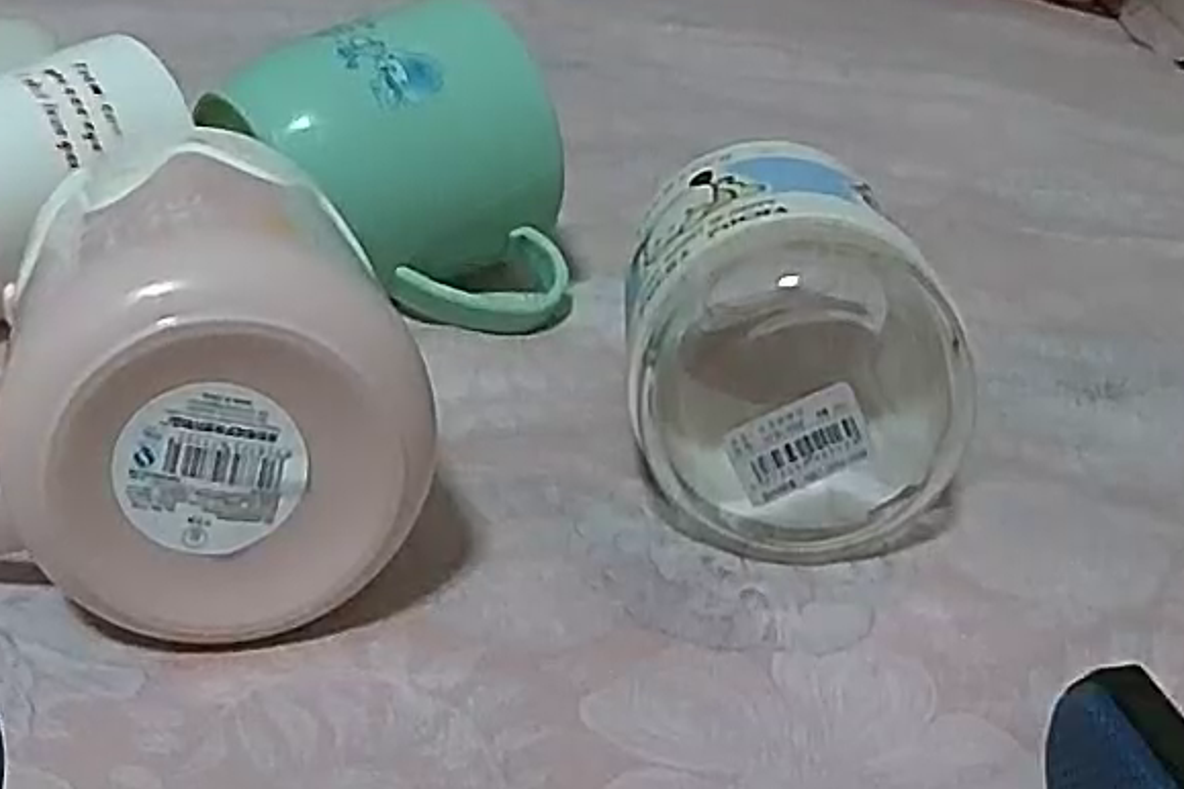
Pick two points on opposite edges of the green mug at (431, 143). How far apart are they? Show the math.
Real size ≈ 10.8 cm
Edge pixels: (312, 34), (570, 271)
Size in pixels = √((570 − 312)² + (271 − 34)²) = 350 px
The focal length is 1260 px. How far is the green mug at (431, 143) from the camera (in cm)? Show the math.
Depth = focal length × real size ÷ size in pixels = 1260 × 10.8 ÷ 350 = 38.9 cm
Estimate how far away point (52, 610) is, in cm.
23.5
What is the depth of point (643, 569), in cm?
27.2
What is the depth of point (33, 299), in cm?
22.7
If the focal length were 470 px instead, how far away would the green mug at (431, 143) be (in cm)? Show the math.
Depth = focal length × real size ÷ size in pixels = 470 × 10.8 ÷ 350 = 14.5 cm
